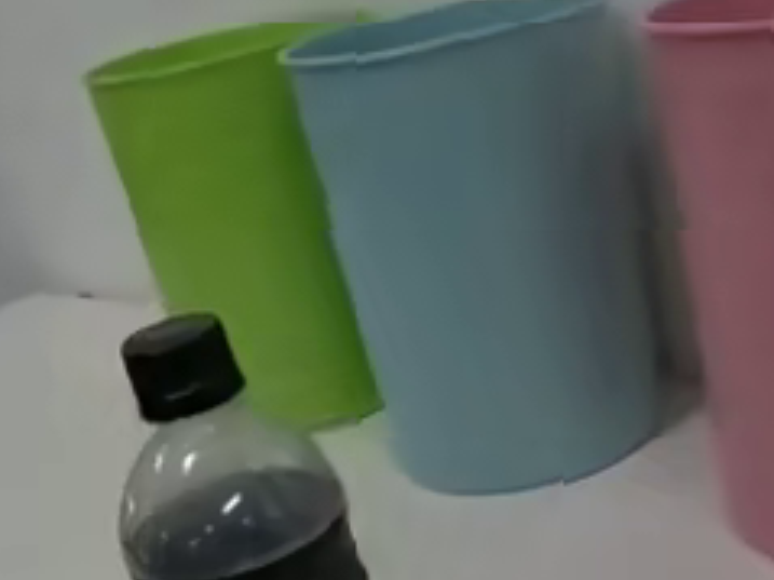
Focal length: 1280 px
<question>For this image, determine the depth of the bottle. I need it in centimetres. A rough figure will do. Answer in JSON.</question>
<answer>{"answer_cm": 36}</answer>
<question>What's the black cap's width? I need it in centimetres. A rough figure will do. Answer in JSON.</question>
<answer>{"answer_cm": 3}</answer>
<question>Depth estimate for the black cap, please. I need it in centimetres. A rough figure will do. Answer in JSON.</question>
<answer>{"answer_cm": 35}</answer>
